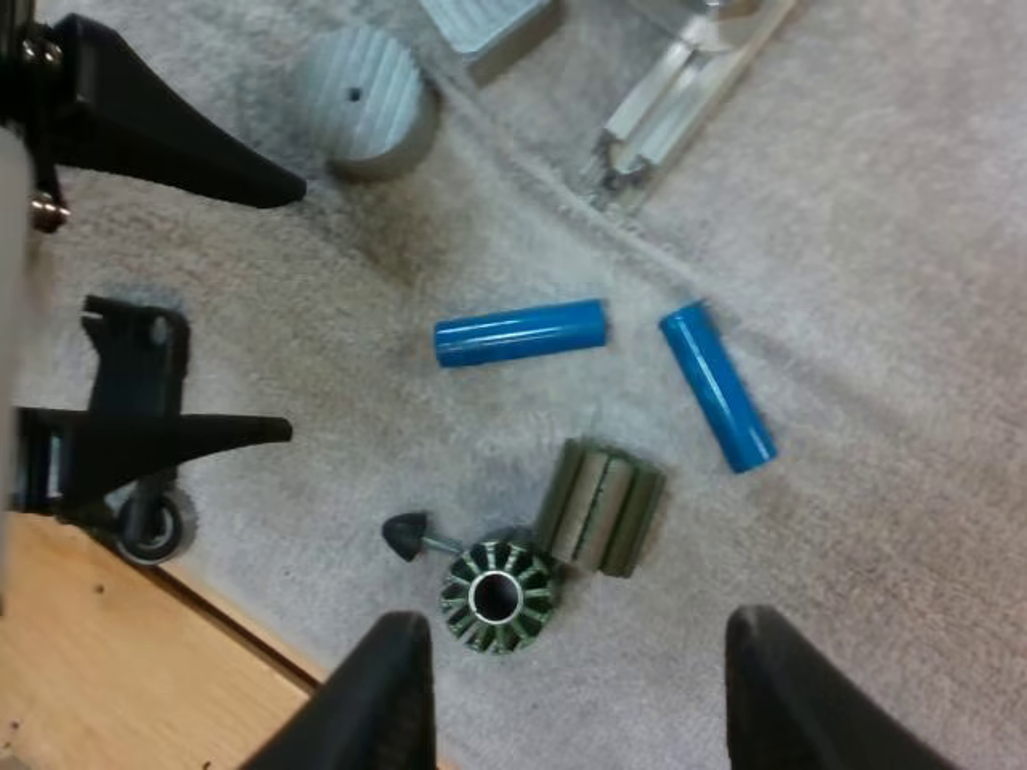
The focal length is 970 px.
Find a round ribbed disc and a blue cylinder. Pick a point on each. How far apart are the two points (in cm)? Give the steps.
Round ribbed disc: at (369, 116), depth ≈ 36.0 cm
Blue cylinder: at (690, 329), depth ≈ 35.8 cm
Difference across the image ≈ 14.2 cm
Depth difference = 36.0 − 35.8 = 0.2 cm
Distance = √(difference across the image² + depth difference²) = √(14.2² + 0.2²) = 14.2 cm
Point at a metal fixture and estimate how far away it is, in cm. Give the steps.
Position in the image: (501, 584)
Opposite edges: (458, 637), (540, 555)
Span in pixels = √((540 − 458)² + (637 − 555)²) = 116 px
Real span ≈ 4.1 cm
Depth = focal length × real span / span in pixels = 970 × 4.1 / 116 = 34.3 cm
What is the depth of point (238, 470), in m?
0.396
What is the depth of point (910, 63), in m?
0.362
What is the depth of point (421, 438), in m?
0.386
